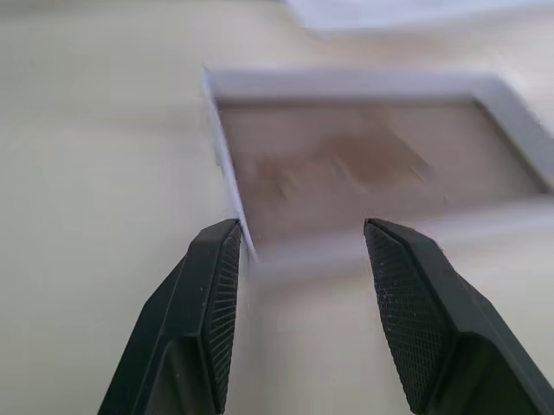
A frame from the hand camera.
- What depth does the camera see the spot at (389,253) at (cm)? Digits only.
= 8.1
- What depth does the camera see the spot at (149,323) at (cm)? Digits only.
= 6.1
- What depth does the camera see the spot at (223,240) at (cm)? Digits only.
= 7.9
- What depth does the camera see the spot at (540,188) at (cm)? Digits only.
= 19.3
